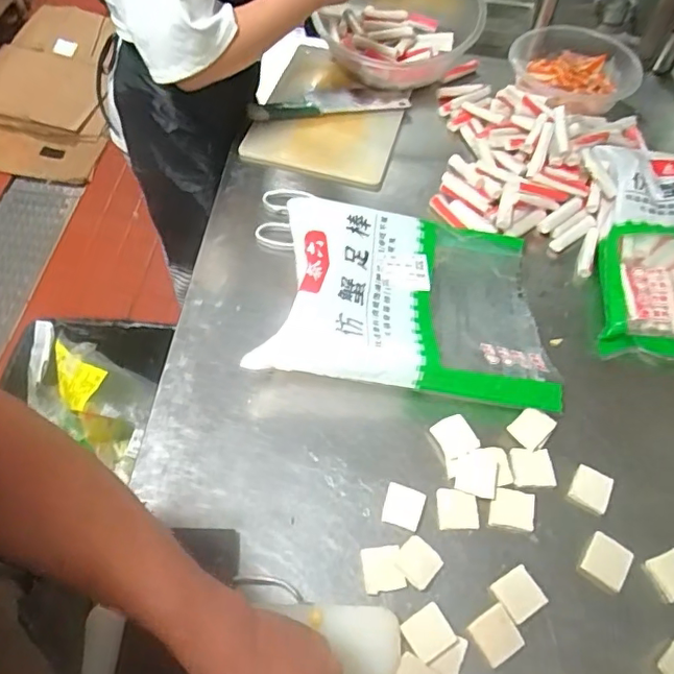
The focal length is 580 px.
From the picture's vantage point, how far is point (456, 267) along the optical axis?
32.80 inches

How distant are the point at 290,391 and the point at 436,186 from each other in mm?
435

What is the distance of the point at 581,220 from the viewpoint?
0.89 m

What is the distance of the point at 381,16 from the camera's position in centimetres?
108.7

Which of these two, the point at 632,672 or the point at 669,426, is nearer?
the point at 632,672

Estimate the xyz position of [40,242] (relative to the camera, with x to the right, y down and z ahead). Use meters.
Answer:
(-0.986, -0.314, 1.942)

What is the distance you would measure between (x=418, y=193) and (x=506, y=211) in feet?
0.45

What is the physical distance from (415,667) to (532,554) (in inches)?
6.84

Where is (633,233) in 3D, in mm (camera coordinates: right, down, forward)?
(421, -147, 828)

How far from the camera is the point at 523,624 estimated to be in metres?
0.58

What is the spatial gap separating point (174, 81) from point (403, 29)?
49.8 centimetres

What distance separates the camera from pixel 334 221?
2.444 feet

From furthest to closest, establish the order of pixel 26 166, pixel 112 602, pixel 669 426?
1. pixel 26 166
2. pixel 669 426
3. pixel 112 602

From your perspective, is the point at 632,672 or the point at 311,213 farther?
the point at 311,213

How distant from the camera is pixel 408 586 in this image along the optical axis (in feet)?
1.95

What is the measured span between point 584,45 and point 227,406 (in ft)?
3.19

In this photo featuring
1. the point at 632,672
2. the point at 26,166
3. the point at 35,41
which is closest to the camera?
the point at 632,672

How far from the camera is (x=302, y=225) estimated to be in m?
0.75

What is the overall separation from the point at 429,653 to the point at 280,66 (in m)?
0.95

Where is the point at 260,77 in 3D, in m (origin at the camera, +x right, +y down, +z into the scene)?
(-0.132, -0.445, 1.003)

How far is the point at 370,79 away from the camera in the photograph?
3.448ft

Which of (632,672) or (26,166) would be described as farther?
(26,166)

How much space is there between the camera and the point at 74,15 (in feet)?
7.90
